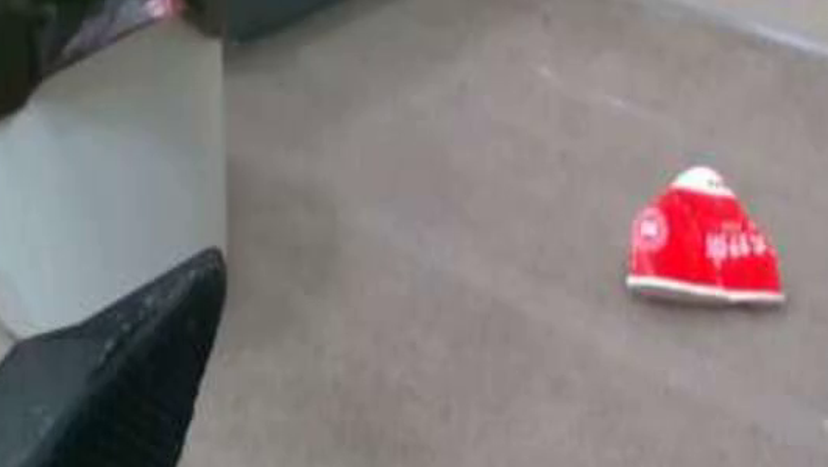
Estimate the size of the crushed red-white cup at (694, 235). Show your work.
Real size ≈ 14.1 cm
Edges: (630, 235), (766, 235)
Size in pixels = 766 - 630 = 136 px
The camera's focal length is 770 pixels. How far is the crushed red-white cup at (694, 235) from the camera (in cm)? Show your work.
Depth = focal length * real size / size in pixels = 770 * 14.1 / 136 = 79.8 cm
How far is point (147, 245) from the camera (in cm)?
62.3
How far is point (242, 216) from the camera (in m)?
0.776
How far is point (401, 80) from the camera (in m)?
1.114
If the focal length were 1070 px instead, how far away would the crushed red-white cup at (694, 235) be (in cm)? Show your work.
Depth = focal length * real size / size in pixels = 1070 * 14.1 / 136 = 110.9 cm
